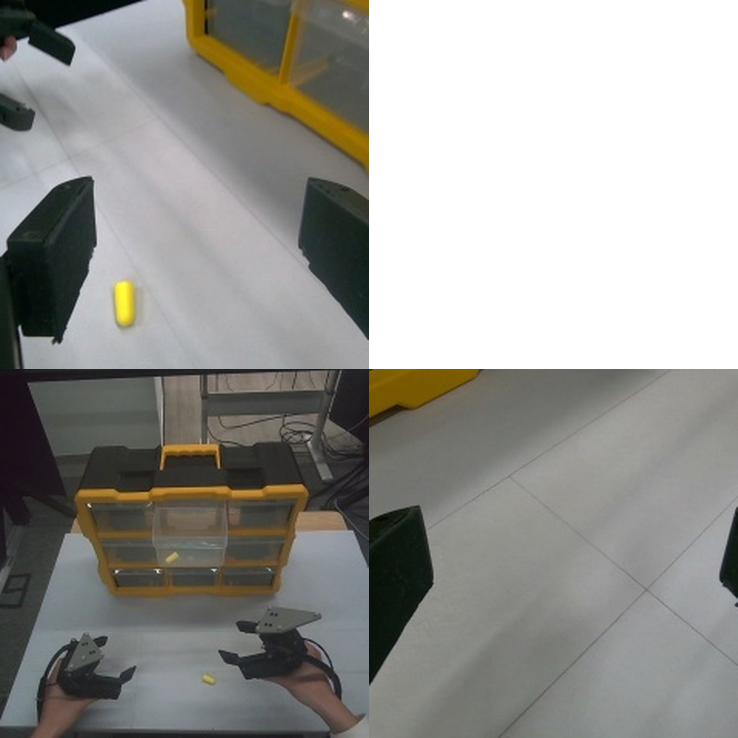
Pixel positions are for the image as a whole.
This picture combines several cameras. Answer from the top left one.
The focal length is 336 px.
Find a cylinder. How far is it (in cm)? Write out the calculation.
Position in the image: (123, 302)
Opposite edges: (124, 280), (124, 326)
Span in the image = 326 − 280 = 46 px
Physical span ≈ 2.6 cm
Distance from the camera = focal length × physical span ÷ span in the image = 336 × 2.6 ÷ 46 = 19.0 cm
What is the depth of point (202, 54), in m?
0.365
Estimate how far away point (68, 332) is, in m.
0.200
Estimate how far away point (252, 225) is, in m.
0.238
